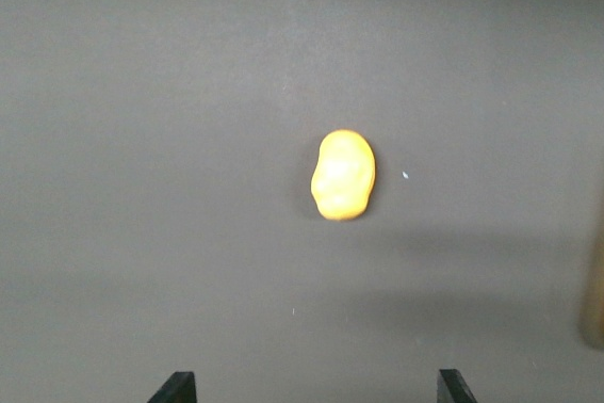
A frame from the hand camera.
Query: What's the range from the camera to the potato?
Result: The potato sits about 42.5 centimetres away.
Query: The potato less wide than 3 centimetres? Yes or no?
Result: no
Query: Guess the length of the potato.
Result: Probably 9.5 centimetres.
